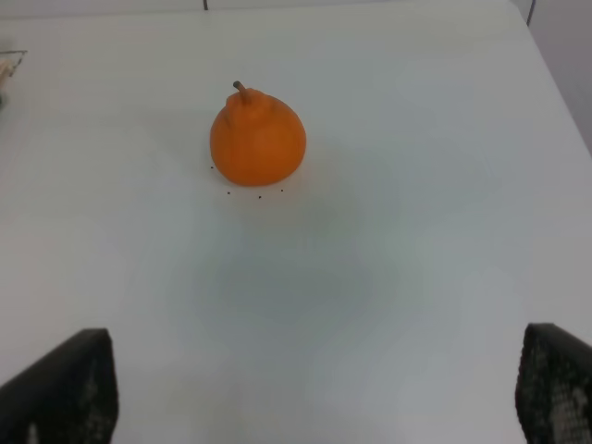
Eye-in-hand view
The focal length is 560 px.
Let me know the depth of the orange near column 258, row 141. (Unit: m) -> The camera is 0.464 m from the orange near column 258, row 141.
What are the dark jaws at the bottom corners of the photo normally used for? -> They are normally used for gripping and holding objects.
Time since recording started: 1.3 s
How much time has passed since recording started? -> 1.3 seconds have passed since recording started.
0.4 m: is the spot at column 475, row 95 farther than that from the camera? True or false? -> true
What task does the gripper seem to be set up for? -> It seems to be set up for picking up the item lying on the white surface.
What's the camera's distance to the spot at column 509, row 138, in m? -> Its depth is about 0.558 m.
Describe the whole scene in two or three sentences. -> A round orange object with a narrowed top and a short brown stem sits on a plain, slightly glossy white surface. Two dark gripper tips show at the lower left and lower right corners, and the rest of the surface is mostly empty.
